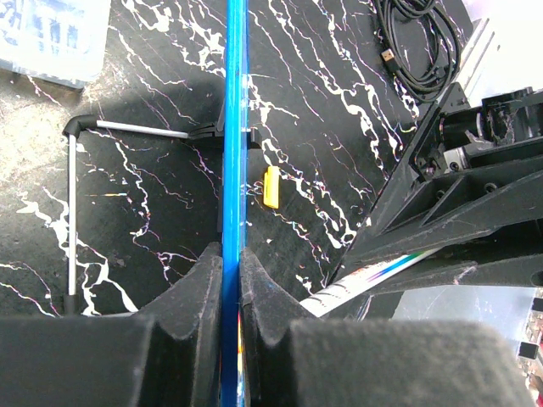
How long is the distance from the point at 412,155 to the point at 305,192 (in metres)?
0.219

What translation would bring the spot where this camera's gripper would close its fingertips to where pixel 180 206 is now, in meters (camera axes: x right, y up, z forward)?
(-0.063, 0.017, 0.168)

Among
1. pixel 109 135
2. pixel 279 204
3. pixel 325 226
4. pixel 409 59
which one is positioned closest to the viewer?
pixel 109 135

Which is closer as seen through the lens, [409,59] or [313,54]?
[313,54]

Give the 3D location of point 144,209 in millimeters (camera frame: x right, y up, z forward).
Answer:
(-106, -5, 296)

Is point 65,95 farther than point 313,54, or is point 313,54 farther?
point 313,54

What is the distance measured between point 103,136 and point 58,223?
0.076m

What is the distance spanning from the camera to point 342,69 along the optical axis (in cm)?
46.1

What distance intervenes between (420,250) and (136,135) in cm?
22.8

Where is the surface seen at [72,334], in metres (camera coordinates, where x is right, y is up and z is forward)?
(-0.018, -0.012, 0.030)

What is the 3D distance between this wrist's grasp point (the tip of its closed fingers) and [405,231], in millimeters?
99

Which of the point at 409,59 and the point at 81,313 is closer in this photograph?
the point at 81,313

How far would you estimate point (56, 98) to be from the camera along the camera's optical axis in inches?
10.14

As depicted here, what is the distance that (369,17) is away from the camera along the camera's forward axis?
1.646 ft

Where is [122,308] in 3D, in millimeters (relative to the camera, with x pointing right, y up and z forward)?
(-119, -83, 280)

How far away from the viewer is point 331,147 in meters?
0.441

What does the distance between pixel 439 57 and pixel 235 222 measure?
610mm

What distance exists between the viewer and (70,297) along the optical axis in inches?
10.05

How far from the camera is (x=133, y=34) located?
29.7 cm

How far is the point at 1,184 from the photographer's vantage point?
23.3 centimetres

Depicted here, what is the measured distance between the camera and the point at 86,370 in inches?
1.13

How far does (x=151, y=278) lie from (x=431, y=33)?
0.570m

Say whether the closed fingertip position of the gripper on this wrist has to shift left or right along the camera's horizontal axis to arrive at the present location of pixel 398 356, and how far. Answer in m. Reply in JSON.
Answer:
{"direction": "right", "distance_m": 0.028}

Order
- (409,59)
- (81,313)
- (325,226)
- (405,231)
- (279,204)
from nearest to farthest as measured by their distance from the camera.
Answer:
1. (405,231)
2. (81,313)
3. (279,204)
4. (325,226)
5. (409,59)

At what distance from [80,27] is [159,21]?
85mm

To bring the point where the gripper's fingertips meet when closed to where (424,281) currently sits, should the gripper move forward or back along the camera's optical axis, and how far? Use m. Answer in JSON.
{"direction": "forward", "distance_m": 0.037}

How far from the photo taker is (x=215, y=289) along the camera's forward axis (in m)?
0.095
